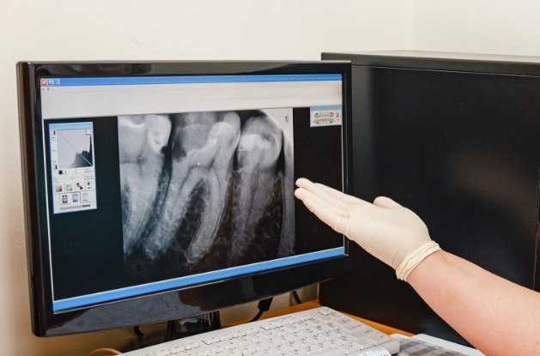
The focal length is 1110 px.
**Question:** The computer monitor @ (177, 184) — how wide is it in reality in meters? Return JSON.
**Answer:** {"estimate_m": 0.42}

**Question:** what's the real distance the monitor stand @ (192, 325) to the latex glove @ (372, 225)
Measure in meters. Return JSON.
**Answer:** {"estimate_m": 0.30}

